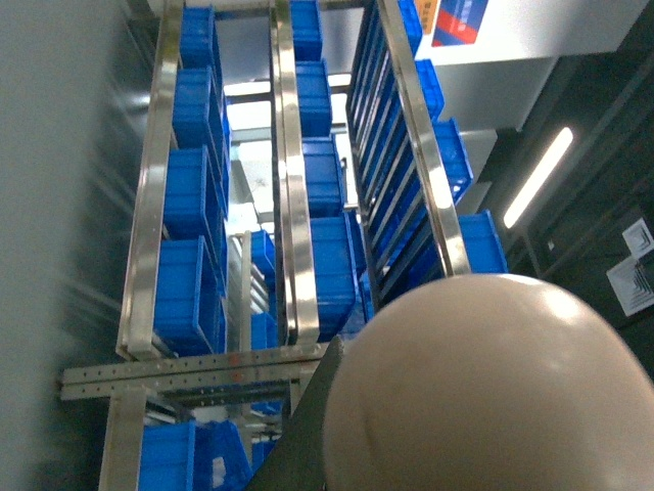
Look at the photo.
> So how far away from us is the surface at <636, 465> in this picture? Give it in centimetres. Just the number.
7
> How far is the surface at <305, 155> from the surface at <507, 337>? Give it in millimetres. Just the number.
1703
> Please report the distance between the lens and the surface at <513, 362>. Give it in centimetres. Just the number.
7
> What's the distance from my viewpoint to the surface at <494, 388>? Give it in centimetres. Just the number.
7
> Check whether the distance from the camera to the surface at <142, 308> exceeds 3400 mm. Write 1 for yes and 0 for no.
0
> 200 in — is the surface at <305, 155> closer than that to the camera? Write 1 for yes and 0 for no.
1
